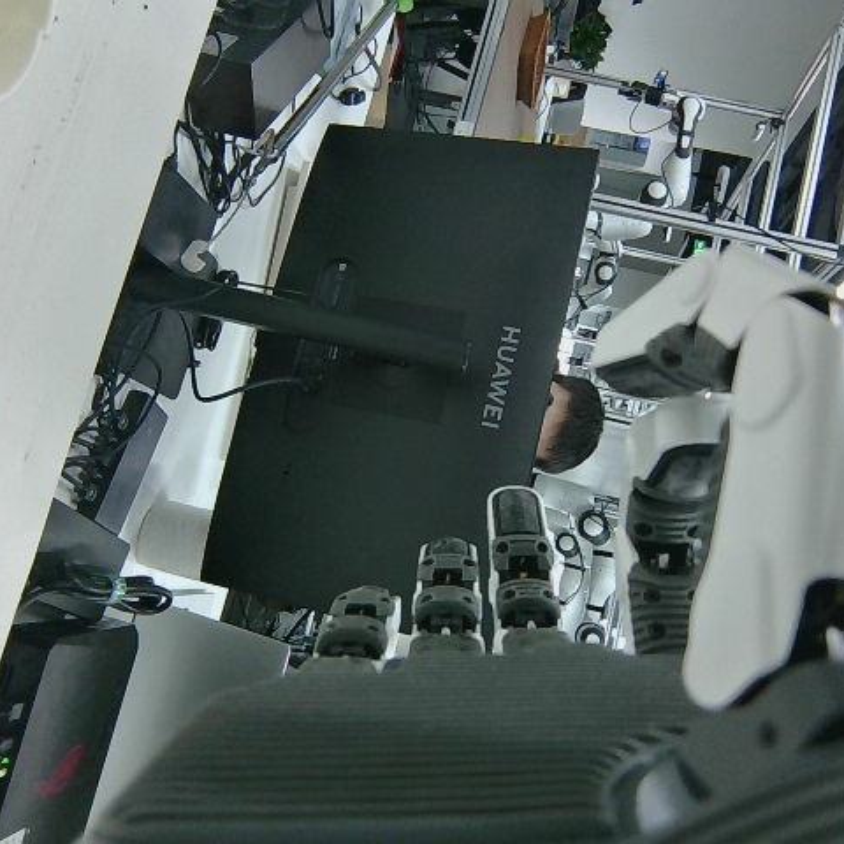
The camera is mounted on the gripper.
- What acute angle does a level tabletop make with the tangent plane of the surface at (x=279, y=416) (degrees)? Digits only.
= 86
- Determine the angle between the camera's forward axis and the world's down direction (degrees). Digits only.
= 81
